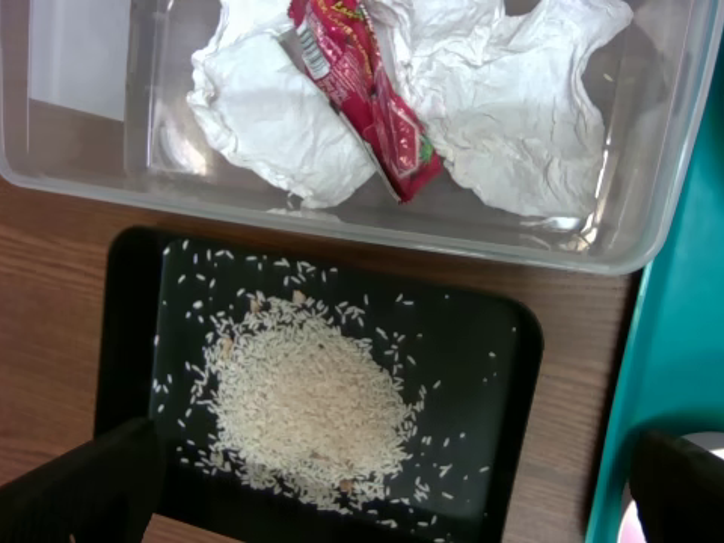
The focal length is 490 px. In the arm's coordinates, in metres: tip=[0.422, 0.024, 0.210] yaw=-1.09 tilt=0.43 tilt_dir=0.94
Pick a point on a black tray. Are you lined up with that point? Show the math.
Black tray: at (469, 325)
Spot straight below the gripper: (466, 302)
Error right in the picture ~ 0.002 m
Error up in the picture ~ -0.015 m
Picture right, in the arm's axes = (cos(yaw), sin(yaw)) = (cos(-1.09), sin(-1.09)) = (0.462, -0.887)
Picture up, in the arm's axes = (-sin(yaw), cos(yaw)) = (0.887, 0.462)
Move = error right * picture right + error up * picture up = 0.002 * (0.462, -0.887) + (-0.015) * (0.887, 0.462) = (-0.012, -0.009) m
Target = tip + move = (0.422, 0.024) + (-0.012, -0.009) = (0.410, 0.015) m
Distance to move = sqrt((-0.012)**2 + (-0.009)**2) = 0.015 m
Lined up (within 0.02 m)? 0.015 < 0.02, so yes
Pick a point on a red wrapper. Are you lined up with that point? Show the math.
Red wrapper: at (340, 44)
Spot straight below the gripper: (466, 302)
Error right in the picture ~ -0.069 m
Error up in the picture ~ 0.144 m
Picture right, in the arm's axes = (cos(yaw), sin(yaw)) = (cos(-1.09), sin(-1.09)) = (0.462, -0.887)
Picture up, in the arm's axes = (-sin(yaw), cos(yaw)) = (0.887, 0.462)
Move = error right * picture right + error up * picture up = -0.069 * (0.462, -0.887) + 0.144 * (0.887, 0.462) = (0.096, 0.128) m
Target = tip + move = (0.422, 0.024) + (0.096, 0.128) = (0.518, 0.152) m
Distance to move = sqrt(0.096**2 + 0.128**2) = 0.160 m
Lined up (within 0.02 m)? 0.160 >= 0.02, so no
